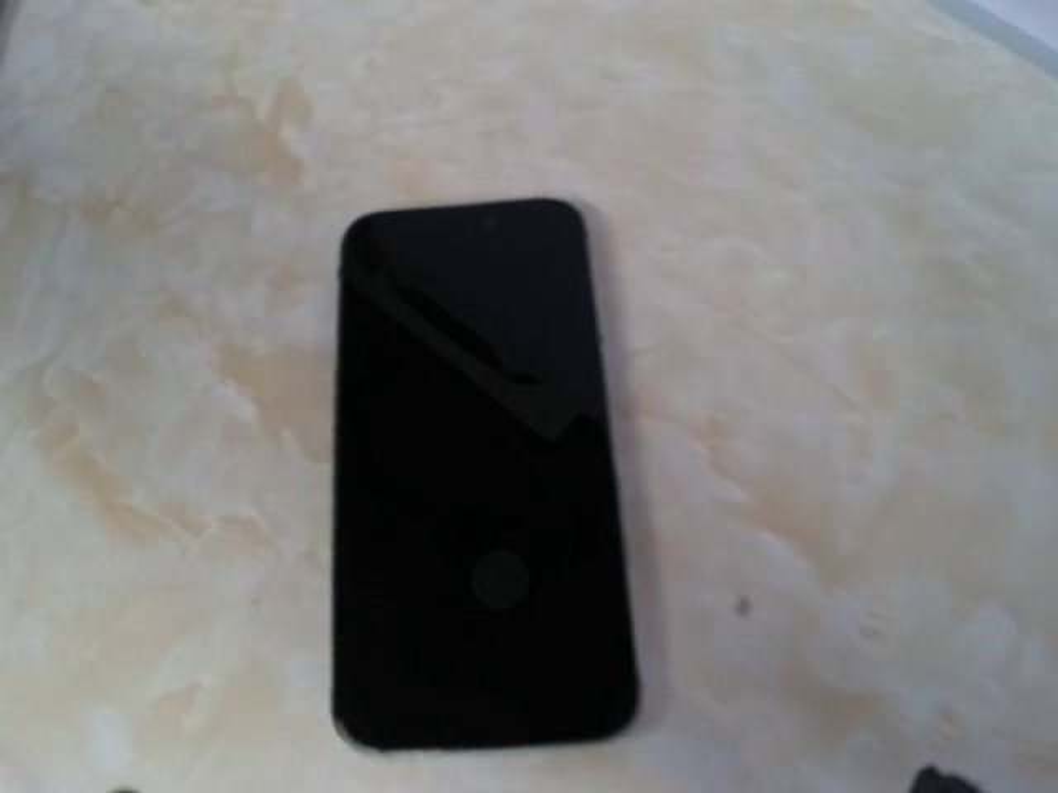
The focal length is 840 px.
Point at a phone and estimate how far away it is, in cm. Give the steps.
Pixel: (483, 623)
Endpoints: (334, 487), (611, 465)
Span in the image = √((611 − 334)² + (487 − 465)²) = 278 px
Physical span ≈ 6.8 cm
Distance = focal length × physical span / span in the image = 840 × 6.8 / 278 = 20.5 cm
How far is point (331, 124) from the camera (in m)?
0.267
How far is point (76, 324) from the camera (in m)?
0.237
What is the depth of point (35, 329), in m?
0.237
